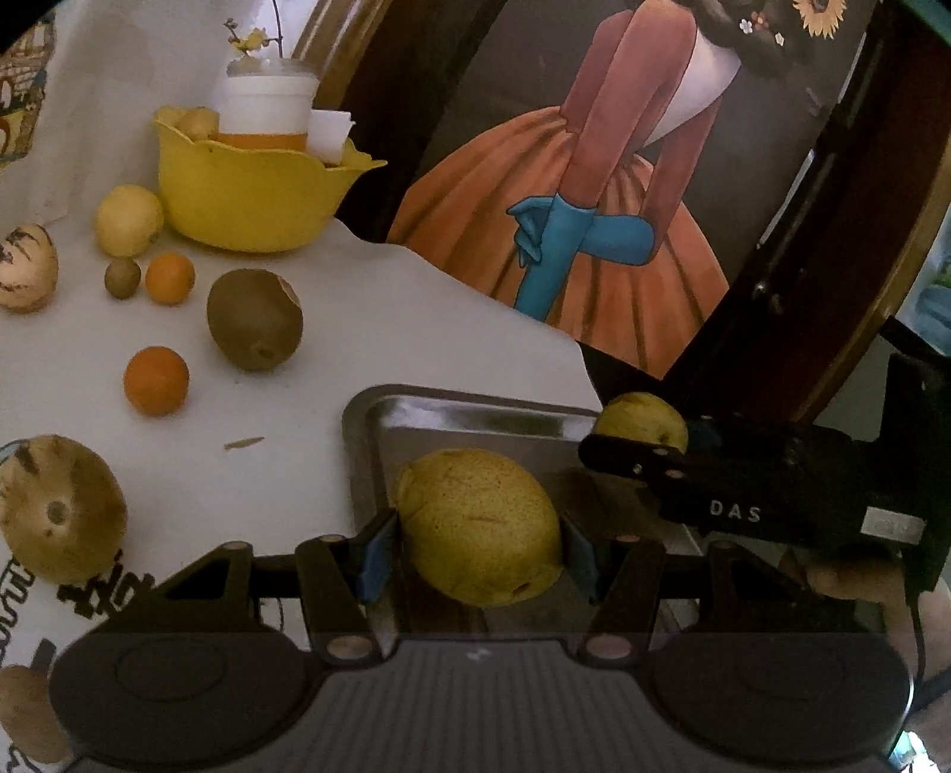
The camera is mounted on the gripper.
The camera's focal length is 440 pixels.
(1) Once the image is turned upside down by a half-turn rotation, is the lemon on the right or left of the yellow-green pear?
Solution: right
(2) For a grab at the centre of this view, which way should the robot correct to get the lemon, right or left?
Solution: left
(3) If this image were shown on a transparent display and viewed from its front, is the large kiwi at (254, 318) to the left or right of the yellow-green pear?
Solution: left
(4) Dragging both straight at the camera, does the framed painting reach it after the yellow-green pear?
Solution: yes
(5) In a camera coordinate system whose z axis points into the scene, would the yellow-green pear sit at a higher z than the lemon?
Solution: no
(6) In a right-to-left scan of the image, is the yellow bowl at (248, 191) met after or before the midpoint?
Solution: after
